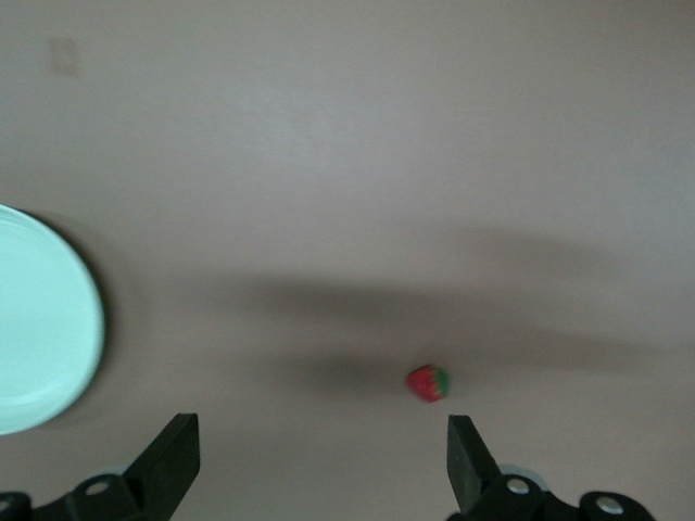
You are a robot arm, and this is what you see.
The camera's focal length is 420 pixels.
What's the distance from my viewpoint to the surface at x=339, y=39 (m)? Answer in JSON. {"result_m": 0.353}
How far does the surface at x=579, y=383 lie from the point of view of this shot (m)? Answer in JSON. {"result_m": 0.411}
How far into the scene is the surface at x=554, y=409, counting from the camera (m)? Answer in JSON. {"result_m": 0.413}
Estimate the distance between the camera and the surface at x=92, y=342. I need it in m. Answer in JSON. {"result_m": 0.360}
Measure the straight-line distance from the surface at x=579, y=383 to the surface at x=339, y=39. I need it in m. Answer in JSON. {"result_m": 0.390}
